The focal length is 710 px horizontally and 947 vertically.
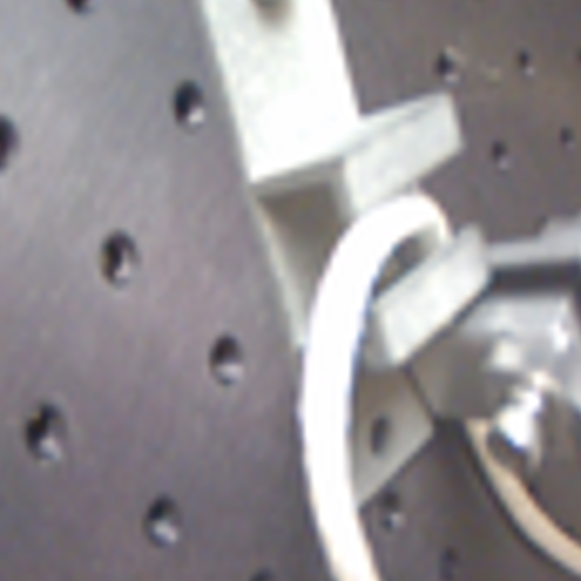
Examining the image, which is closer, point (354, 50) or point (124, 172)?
point (124, 172)

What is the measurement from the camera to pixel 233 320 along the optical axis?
12.3cm

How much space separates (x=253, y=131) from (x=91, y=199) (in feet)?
0.10

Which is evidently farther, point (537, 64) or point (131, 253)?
point (537, 64)

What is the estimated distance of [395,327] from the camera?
0.11 m

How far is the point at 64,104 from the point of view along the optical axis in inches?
4.14

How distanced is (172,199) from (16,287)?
0.03 m

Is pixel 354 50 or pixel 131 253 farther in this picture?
pixel 354 50

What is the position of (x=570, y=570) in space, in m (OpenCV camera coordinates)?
(0.081, 0.060, 0.189)

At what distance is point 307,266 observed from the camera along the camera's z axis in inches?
5.14

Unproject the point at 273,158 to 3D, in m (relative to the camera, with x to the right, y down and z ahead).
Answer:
(-0.003, -0.018, 0.126)

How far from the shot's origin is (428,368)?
0.436ft

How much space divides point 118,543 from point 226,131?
56mm

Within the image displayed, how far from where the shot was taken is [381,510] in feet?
0.49

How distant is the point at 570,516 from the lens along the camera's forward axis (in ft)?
0.62

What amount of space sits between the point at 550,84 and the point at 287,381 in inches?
4.25

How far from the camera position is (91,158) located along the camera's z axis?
108 millimetres

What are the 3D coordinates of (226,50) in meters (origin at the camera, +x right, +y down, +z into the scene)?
(-0.011, -0.031, 0.121)

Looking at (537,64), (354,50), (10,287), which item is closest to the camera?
(10,287)

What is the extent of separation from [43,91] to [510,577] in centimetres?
14.1

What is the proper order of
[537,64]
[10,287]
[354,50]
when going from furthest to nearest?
[537,64]
[354,50]
[10,287]

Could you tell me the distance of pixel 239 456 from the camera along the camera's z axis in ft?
0.41

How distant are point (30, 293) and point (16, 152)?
0.053ft
